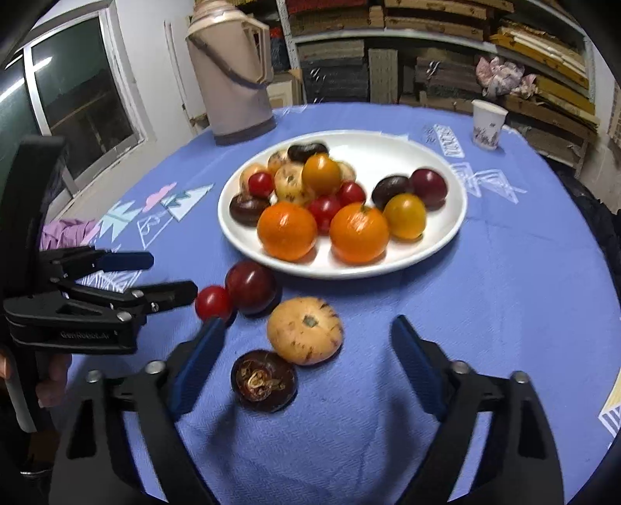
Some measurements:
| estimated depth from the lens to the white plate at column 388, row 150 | 28.9 centimeters |
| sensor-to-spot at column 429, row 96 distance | 95.2 centimeters |
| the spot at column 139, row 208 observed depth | 36.0 centimeters |
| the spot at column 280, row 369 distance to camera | 12.7 centimeters |
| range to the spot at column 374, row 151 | 30.0 centimeters |
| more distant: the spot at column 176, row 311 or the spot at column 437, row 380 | The spot at column 176, row 311 |
